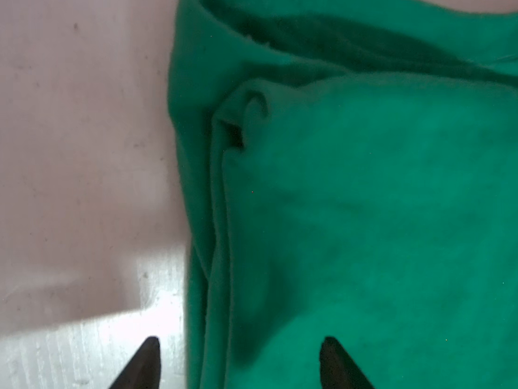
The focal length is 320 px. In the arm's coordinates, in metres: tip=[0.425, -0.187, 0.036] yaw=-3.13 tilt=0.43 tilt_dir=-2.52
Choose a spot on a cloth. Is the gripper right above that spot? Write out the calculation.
Cloth: at (417, 151)
Spot straight below the gripper: (219, 325)
Error right in the picture ≈ 0.069 m
Error up in the picture ≈ 0.054 m
Picture right, in the arm's axes = (cos(yaw), sin(yaw)) = (cos(-3.13), sin(-3.13)) = (-1.000, -0.012)
Picture up, in the arm's axes = (-sin(yaw), cos(yaw)) = (0.012, -1.000)
Move = error right × picture right + error up × picture up = 0.069 × (-1.000, -0.012) + 0.054 × (0.012, -1.000) = (-0.068, -0.055) m
New position = tip + move = (0.425, -0.187) + (-0.068, -0.055) = (0.357, -0.242) m
Distance to move = √((-0.068)² + (-0.055)²) = 0.087 m
Lined up (within 0.02 m)? 0.087 ≥ 0.02, so no
